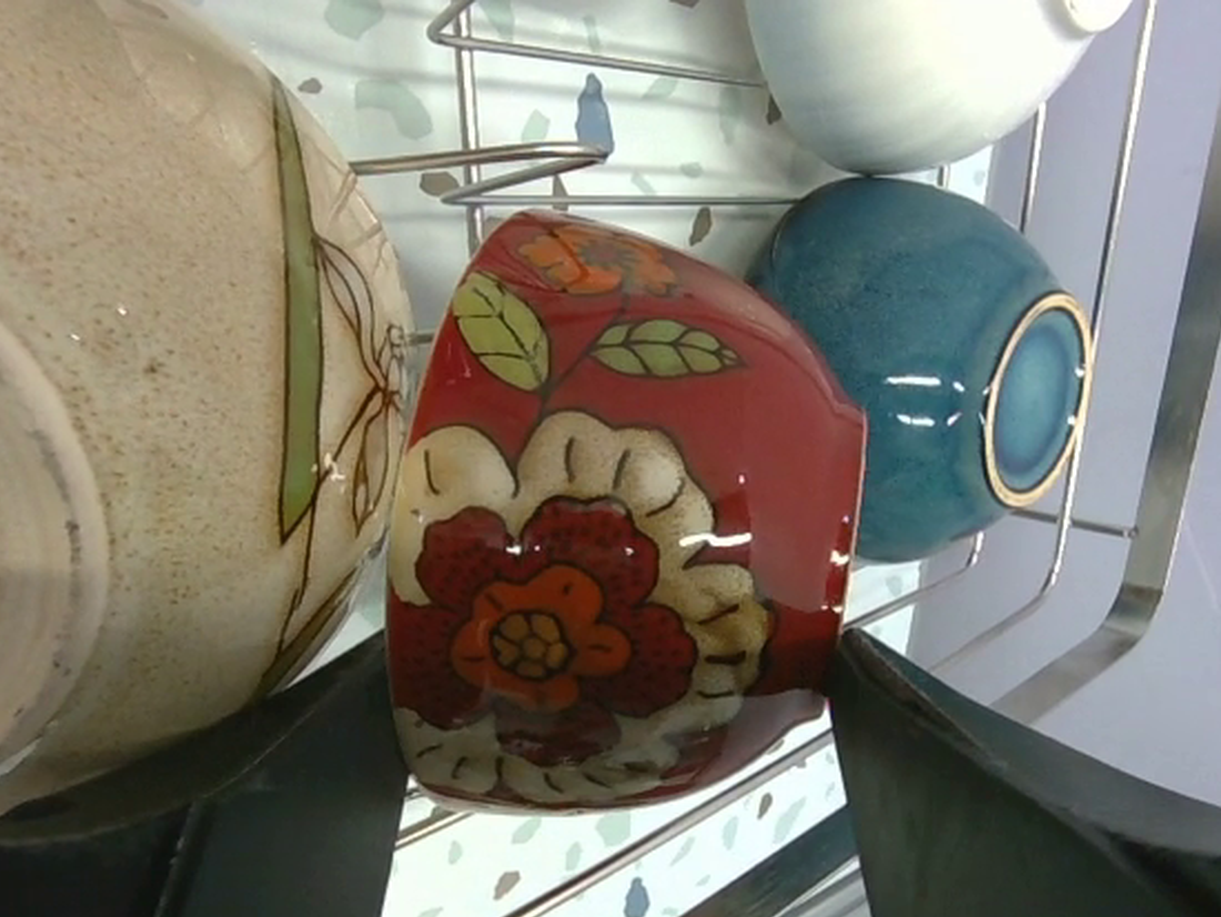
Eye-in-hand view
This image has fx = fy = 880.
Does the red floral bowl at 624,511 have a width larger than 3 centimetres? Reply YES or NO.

YES

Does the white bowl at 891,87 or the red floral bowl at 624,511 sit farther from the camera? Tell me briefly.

I think the white bowl.

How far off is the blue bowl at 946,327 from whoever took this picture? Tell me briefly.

That's 22.3 centimetres.

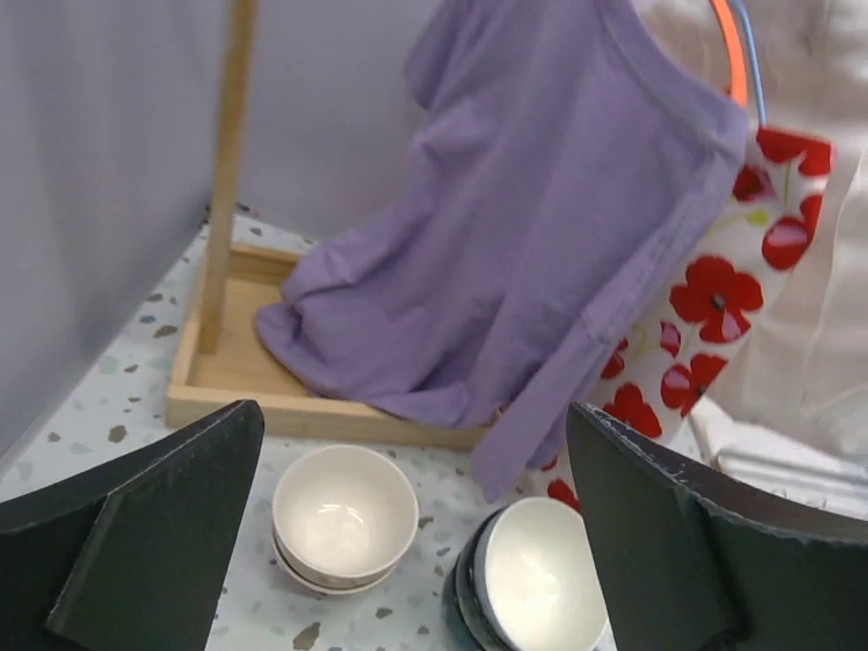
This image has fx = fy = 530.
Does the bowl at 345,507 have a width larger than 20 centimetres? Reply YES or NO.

NO

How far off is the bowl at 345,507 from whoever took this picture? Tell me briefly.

That's 47.0 centimetres.

